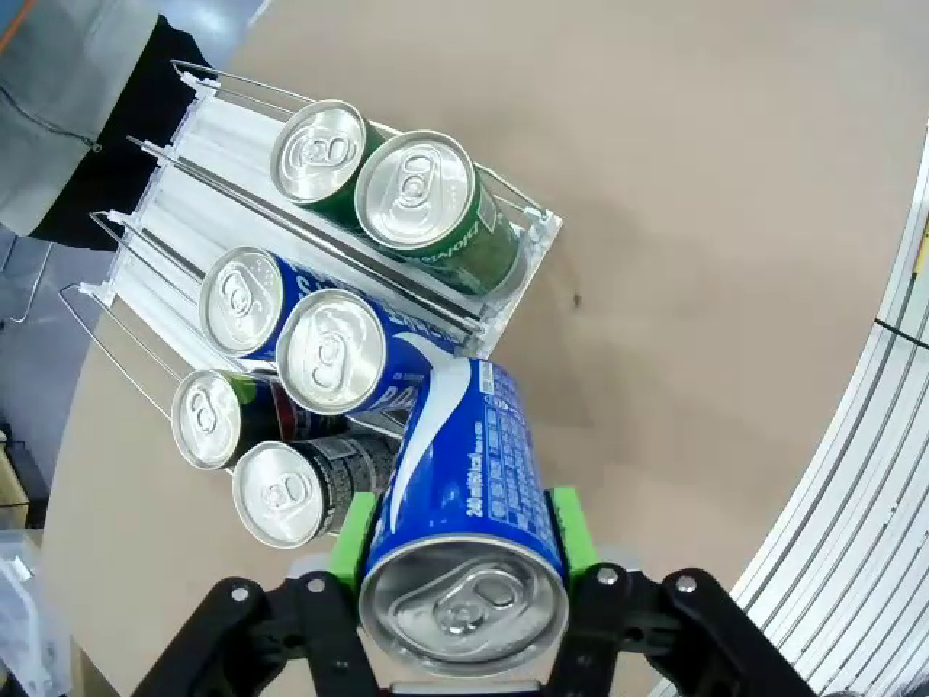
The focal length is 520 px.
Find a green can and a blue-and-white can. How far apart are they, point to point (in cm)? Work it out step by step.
Green can: pixel (424, 204), depth ≈ 20.5 cm
Blue-and-white can: pixel (353, 355), depth ≈ 20.9 cm
Difference in the image plane ≈ 6.7 cm
Depth difference = 20.9 - 20.5 = 0.4 cm
Total distance = √(difference in the image plane² + depth difference²) = √(6.7² + 0.4²) = 6.7 cm
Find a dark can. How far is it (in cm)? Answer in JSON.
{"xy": [224, 413], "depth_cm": 24.4}
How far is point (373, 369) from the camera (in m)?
0.208
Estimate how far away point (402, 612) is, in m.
0.109
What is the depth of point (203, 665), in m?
0.076
